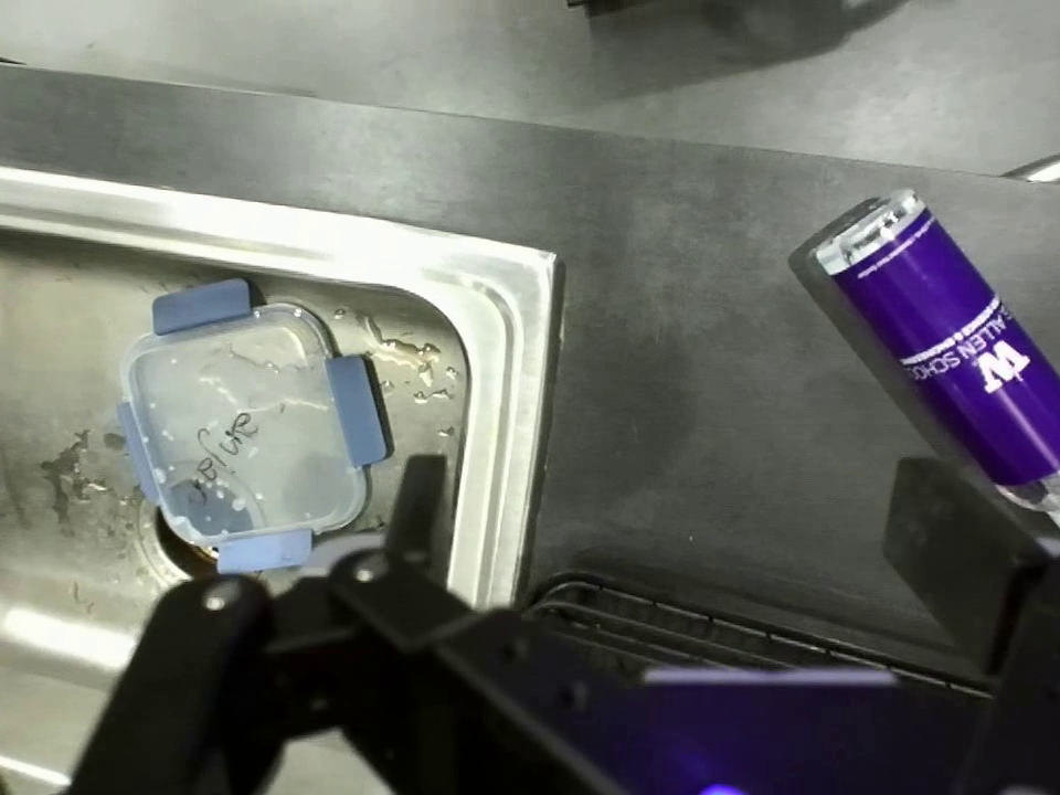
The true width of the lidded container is eight inches.
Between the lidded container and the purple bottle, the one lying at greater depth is the lidded container.
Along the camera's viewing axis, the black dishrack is fifteen inches out.
